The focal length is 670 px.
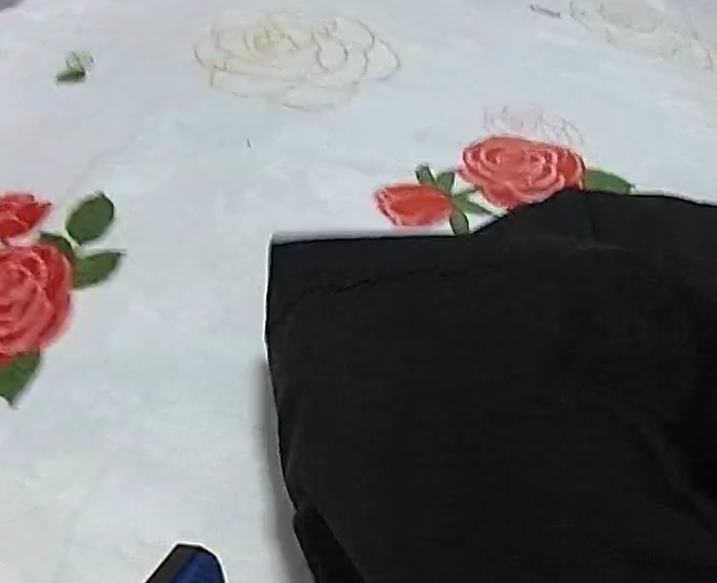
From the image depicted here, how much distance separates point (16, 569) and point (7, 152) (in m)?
0.30

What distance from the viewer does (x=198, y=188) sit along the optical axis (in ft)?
1.37

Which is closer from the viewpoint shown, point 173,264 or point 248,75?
point 173,264

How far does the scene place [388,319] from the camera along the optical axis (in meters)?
0.22

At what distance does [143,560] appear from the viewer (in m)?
0.24

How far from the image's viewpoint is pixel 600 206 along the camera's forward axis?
0.33 metres

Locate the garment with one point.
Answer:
(672, 424)

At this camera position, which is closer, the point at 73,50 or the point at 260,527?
the point at 260,527

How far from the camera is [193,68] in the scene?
534mm

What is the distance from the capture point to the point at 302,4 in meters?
0.66

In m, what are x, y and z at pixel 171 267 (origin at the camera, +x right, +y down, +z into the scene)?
(-0.106, -0.015, 0.367)

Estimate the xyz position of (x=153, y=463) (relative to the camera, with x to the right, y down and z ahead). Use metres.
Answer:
(-0.093, 0.072, 0.278)

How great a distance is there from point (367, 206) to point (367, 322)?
200 millimetres

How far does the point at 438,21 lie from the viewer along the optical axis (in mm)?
641

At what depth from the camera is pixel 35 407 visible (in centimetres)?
29.5

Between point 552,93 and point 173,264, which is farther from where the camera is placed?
point 552,93

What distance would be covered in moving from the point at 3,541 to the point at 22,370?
0.09 metres

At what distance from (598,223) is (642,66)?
1.189ft
